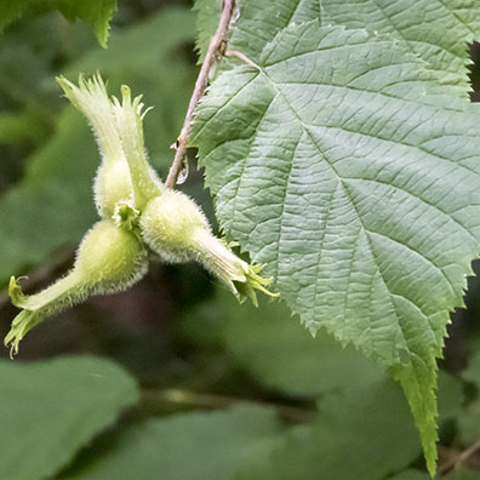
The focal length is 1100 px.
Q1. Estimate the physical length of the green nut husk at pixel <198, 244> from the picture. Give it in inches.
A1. around 1.3 in

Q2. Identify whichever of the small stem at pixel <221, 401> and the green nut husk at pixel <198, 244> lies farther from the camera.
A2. the small stem

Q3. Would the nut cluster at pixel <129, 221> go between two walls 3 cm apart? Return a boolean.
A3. false

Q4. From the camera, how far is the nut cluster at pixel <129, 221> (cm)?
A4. around 23.4 cm

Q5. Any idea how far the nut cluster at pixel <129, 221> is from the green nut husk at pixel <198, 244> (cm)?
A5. around 1.6 cm

